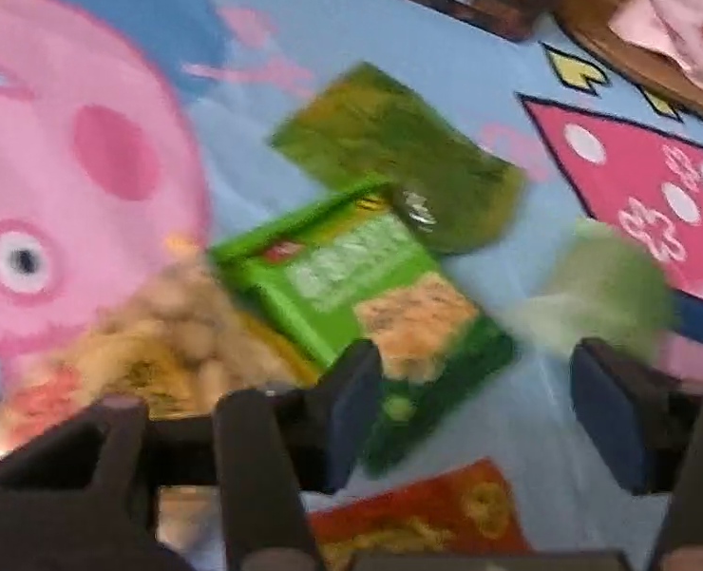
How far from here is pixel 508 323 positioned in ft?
0.798

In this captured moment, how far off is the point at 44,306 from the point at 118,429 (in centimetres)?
9.3

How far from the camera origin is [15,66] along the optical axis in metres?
0.199

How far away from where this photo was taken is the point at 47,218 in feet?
0.596

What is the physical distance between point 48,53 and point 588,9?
1.230 feet

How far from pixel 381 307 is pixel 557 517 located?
0.286 ft

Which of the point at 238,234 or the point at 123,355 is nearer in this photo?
the point at 123,355

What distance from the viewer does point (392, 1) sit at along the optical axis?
330 mm

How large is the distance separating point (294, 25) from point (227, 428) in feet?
0.738

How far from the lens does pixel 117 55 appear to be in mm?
223

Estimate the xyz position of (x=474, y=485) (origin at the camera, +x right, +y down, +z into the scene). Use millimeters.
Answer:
(34, 59, 199)

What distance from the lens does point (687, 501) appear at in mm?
67

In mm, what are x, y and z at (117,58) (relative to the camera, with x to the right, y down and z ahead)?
(-82, -73, 222)

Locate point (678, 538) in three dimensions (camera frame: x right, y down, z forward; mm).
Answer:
(31, 26, 62)

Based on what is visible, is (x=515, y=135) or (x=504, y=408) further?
(x=515, y=135)

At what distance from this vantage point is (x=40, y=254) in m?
0.176

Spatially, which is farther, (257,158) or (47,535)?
(257,158)

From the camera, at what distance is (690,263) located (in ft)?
1.057

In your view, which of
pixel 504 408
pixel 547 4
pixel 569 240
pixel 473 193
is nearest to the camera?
pixel 504 408

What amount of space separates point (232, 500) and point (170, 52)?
197 millimetres

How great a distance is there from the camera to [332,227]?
0.685ft

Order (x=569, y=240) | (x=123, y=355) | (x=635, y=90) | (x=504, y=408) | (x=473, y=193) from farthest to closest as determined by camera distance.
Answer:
(x=635, y=90) > (x=569, y=240) > (x=473, y=193) > (x=504, y=408) > (x=123, y=355)

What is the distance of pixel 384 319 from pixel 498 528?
0.070 meters
